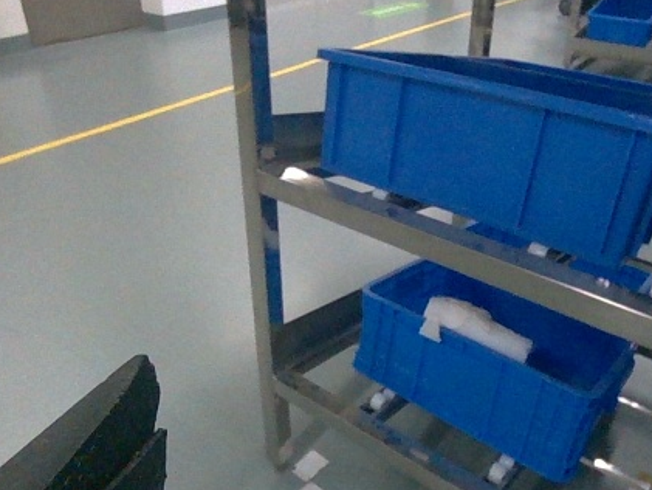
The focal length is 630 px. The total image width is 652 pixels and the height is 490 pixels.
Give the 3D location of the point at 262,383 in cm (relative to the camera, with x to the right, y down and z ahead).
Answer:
(-11.4, 25.3, 115.6)

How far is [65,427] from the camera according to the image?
8.3cm

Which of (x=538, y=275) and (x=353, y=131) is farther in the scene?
(x=353, y=131)

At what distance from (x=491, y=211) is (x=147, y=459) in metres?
0.696

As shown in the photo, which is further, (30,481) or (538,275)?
(538,275)

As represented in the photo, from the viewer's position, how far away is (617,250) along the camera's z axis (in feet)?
2.177

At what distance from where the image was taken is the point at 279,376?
1.125 meters

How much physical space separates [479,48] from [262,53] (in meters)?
0.655

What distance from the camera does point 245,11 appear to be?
0.811 meters

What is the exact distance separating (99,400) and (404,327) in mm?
968

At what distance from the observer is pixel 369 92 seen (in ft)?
2.697

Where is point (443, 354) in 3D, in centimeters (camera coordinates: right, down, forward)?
(18.9, 17.5, 99.7)

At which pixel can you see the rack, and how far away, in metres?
(253, 163), 0.917 metres

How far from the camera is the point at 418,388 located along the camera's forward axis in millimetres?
1051

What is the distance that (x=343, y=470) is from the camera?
128.0 centimetres

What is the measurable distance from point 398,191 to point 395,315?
0.281 metres

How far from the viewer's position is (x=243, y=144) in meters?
0.915

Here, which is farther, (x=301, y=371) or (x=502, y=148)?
(x=301, y=371)
